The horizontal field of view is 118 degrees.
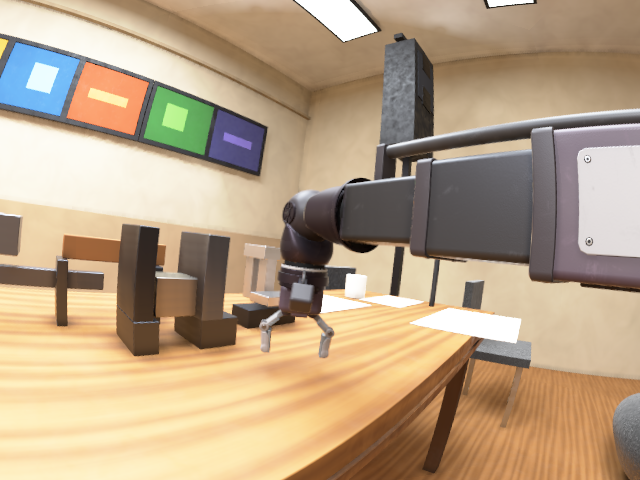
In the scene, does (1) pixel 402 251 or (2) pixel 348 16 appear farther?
(2) pixel 348 16

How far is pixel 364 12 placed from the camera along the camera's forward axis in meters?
2.553

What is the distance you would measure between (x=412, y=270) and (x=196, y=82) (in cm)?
326.4

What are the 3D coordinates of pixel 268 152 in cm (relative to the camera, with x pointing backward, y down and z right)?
(-402.9, -117.7, -69.3)

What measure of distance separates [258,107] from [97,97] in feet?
6.937

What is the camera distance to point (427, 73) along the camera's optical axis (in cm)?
226.5

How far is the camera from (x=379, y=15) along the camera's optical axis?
2.617 m

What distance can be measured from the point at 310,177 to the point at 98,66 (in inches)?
123.16

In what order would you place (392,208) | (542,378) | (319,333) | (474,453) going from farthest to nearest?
(542,378) → (474,453) → (319,333) → (392,208)

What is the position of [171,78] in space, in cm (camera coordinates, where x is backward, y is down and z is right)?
(-281.5, -176.8, -162.6)

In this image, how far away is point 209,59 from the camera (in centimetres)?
313.6

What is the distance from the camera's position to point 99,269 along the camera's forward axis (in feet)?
7.965

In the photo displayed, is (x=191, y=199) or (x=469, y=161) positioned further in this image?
(x=191, y=199)

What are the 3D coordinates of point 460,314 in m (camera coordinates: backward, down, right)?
(-1.005, 0.265, 0.499)

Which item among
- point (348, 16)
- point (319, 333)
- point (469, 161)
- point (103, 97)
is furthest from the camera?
point (348, 16)

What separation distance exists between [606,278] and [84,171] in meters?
3.236

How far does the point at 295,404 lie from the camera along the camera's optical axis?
0.314 metres

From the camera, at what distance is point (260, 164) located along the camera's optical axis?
12.626 feet

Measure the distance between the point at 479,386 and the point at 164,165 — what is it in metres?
3.564

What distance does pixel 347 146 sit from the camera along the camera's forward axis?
4045 mm

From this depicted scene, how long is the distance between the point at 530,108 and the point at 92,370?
373.3cm

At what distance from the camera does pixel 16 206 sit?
1.743 meters
